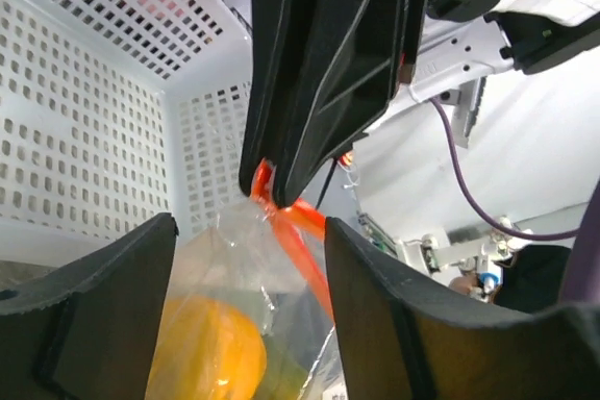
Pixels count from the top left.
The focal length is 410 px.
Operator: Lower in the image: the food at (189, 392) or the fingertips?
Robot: the food at (189, 392)
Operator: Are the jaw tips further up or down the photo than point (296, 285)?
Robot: up
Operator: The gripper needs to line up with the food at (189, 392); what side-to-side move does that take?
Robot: left: 0.9 in
